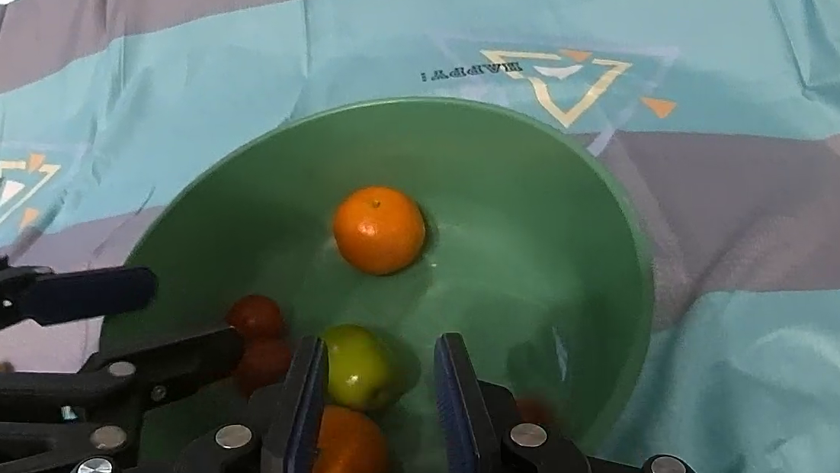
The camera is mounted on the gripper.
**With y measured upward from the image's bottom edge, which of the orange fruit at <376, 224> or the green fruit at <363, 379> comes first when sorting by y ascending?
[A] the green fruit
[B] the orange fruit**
A

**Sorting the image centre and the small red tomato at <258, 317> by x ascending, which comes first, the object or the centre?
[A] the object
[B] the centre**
A

